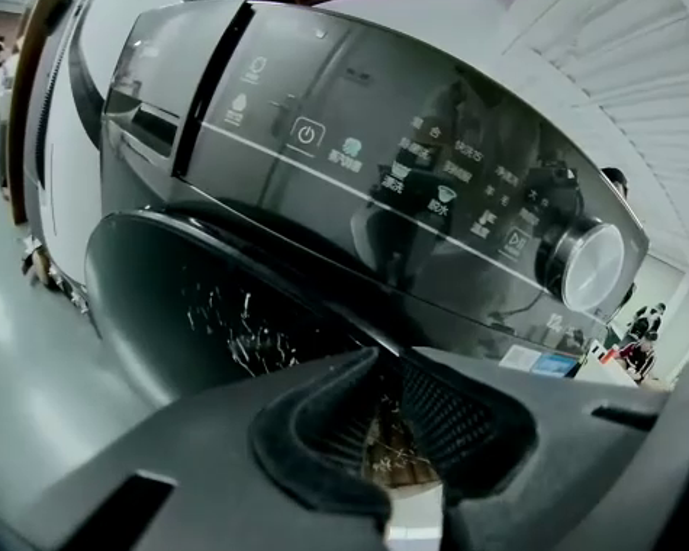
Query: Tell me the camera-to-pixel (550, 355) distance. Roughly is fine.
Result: 0.14 meters
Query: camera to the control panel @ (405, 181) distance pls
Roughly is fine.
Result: 0.11 meters
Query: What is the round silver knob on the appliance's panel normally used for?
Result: Selecting a programme or setting
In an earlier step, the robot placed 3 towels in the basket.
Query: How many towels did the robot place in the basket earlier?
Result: 3 towels
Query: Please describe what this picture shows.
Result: A black gripper is positioned in front of a dark grey washing machine with a glossy control panel, while people are visible in the background of the room.
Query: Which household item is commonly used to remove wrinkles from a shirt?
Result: A clothes iron
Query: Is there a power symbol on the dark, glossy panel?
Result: Yes, there is.
